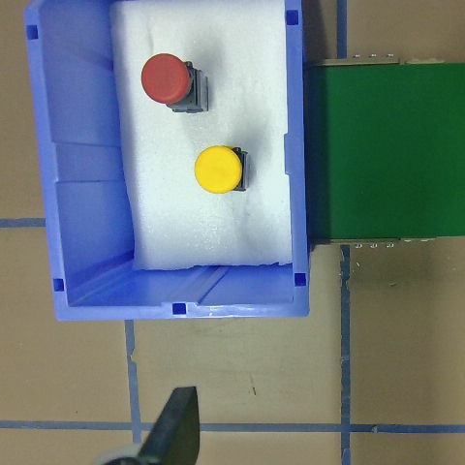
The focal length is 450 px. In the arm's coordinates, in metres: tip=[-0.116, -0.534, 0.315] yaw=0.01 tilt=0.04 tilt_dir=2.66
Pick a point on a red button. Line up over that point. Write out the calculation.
Red button: at (166, 77)
Going straight down, the gripper lands at: (322, 259)
Gap right in the image ≈ -0.120 m
Gap up in the image ≈ 0.164 m
Image right, in the arm's axes = (cos(yaw), sin(yaw)) = (cos(0.01), sin(0.01)) = (1.000, 0.010)
Image up, in the arm's axes = (-sin(yaw), cos(yaw)) = (-0.010, 1.000)
Move = gap right * image right + gap up * image up = -0.120 * (1.000, 0.010) + 0.164 * (-0.010, 1.000) = (-0.122, 0.163) m
New position = tip + move = (-0.116, -0.534) + (-0.122, 0.163) = (-0.238, -0.371) m
Distance to move = sqrt((-0.122)^2 + 0.163^2) = 0.204 m
Lined up before moving (within 0.02 m)? 0.204 >= 0.02, so no
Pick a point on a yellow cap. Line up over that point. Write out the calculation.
Yellow cap: at (218, 164)
Going straight down, the gripper lands at: (322, 259)
Gap right in the image ≈ -0.083 m
Gap up in the image ≈ 0.097 m
Image right, in the arm's axes = (cos(yaw), sin(yaw)) = (cos(0.01), sin(0.01)) = (1.000, 0.010)
Image up, in the arm's axes = (-sin(yaw), cos(yaw)) = (-0.010, 1.000)
Move = gap right * image right + gap up * image up = -0.083 * (1.000, 0.010) + 0.097 * (-0.010, 1.000) = (-0.084, 0.096) m
New position = tip + move = (-0.116, -0.534) + (-0.084, 0.096) = (-0.200, -0.438) m
Distance to move = sqrt((-0.084)^2 + 0.096^2) = 0.128 m
Lined up before moving (within 0.02 m)? 0.128 >= 0.02, so no
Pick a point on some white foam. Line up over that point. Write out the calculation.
White foam: at (188, 227)
Going straight down, the gripper lands at: (322, 259)
Gap right in the image ≈ -0.133 m
Gap up in the image ≈ 0.040 m
Image right, in the arm's axes = (cos(yaw), sin(yaw)) = (cos(0.01), sin(0.01)) = (1.000, 0.010)
Image up, in the arm's axes = (-sin(yaw), cos(yaw)) = (-0.010, 1.000)
Move = gap right * image right + gap up * image up = -0.133 * (1.000, 0.010) + 0.040 * (-0.010, 1.000) = (-0.133, 0.039) m
New position = tip + move = (-0.116, -0.534) + (-0.133, 0.039) = (-0.249, -0.495) m
Distance to move = sqrt((-0.133)^2 + 0.039^2) = 0.139 m
Lined up before moving (within 0.02 m)? 0.139 >= 0.02, so no
